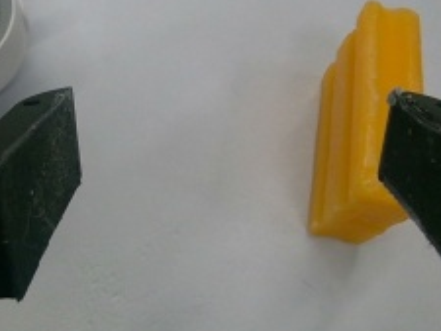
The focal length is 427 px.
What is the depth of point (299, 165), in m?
0.244
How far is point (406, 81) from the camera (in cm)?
19.3
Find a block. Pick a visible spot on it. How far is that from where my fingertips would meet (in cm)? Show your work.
Where the fingertips would meet: pixel (223, 107), depth ≈ 10.8 cm
Block: pixel (361, 126), depth ≈ 18.2 cm
Forward = object depth - fingertip depth = 18.2 - 10.8 = 7.4 cm
Right of the fingertips ≈ 6.3 cm
Down from the fingertips ≈ 0.5 cm
Straight-line distance = sqrt(forward^2 + right^2 + down^2) = sqrt(7.4^2 + 6.3^2 + 0.5^2) = 9.7 cm
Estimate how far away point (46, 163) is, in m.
0.090
